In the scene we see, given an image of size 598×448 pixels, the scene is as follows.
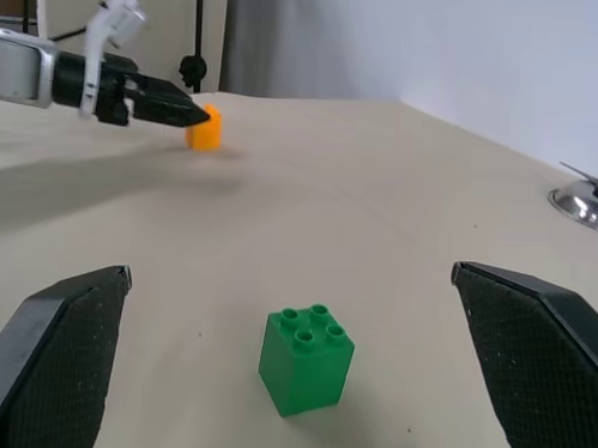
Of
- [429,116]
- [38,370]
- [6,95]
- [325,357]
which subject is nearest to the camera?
[38,370]

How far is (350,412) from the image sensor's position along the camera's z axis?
0.760 feet

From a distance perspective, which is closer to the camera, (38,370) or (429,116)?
(38,370)

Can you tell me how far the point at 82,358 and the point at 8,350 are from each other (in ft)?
0.044

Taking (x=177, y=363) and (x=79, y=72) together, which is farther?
(x=79, y=72)

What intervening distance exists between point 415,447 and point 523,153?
2.080ft

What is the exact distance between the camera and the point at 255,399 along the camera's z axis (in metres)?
0.225

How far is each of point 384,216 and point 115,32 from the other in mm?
290

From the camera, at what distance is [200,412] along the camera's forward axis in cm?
21.2

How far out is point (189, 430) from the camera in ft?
0.662

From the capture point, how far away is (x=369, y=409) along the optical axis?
0.236 m

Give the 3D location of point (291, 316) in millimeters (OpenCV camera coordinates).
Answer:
(-4, 44, 221)

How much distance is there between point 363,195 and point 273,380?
0.957 ft

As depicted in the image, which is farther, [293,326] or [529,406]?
[293,326]

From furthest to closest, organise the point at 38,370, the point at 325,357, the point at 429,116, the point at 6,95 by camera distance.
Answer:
the point at 429,116
the point at 6,95
the point at 325,357
the point at 38,370

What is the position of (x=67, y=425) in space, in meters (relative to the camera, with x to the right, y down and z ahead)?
(-0.034, 0.030, 0.067)

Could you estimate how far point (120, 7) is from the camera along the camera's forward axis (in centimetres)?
40.1

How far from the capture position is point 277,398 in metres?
0.221

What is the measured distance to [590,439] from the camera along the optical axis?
0.208 feet

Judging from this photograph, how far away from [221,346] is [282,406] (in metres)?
0.053

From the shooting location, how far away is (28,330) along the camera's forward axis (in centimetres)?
6.5

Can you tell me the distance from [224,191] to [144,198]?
7.5 centimetres

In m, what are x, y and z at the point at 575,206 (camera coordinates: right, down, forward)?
(0.304, -0.019, 0.535)
